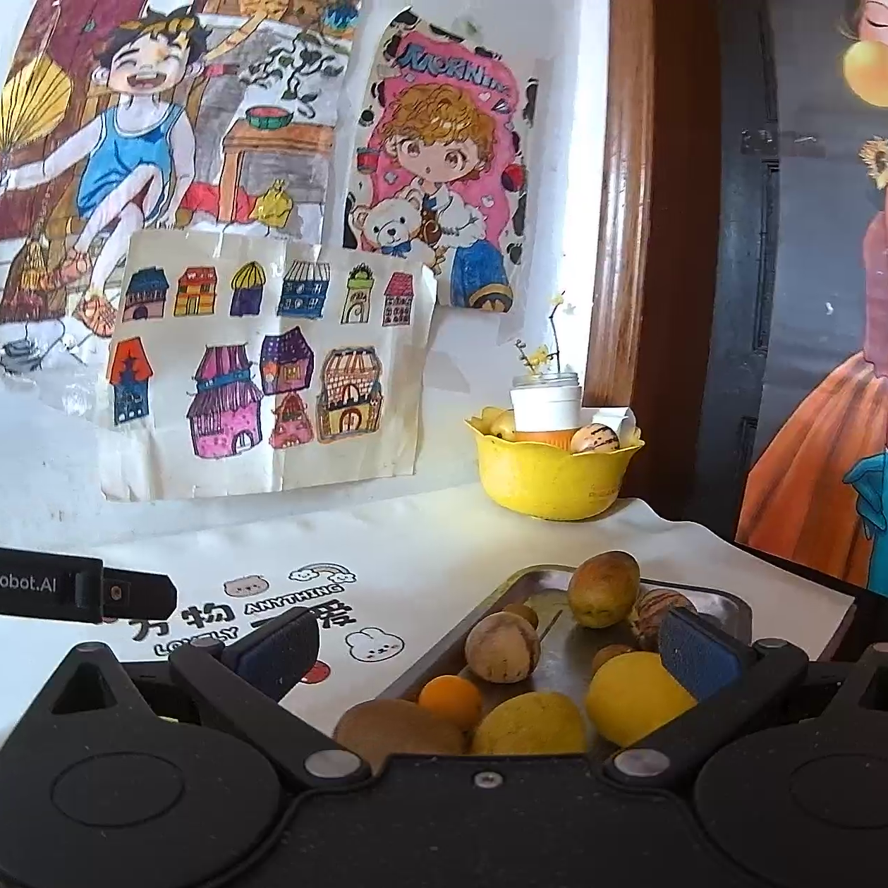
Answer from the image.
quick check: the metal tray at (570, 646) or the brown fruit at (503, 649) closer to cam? The brown fruit, it seems.
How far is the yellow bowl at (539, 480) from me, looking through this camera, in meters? Somewhere near 0.557 m.
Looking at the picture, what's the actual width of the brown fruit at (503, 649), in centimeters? 4.6 cm or so.
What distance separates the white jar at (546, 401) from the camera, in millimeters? Estimated at 572 mm.
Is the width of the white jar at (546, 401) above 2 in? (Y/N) Y.
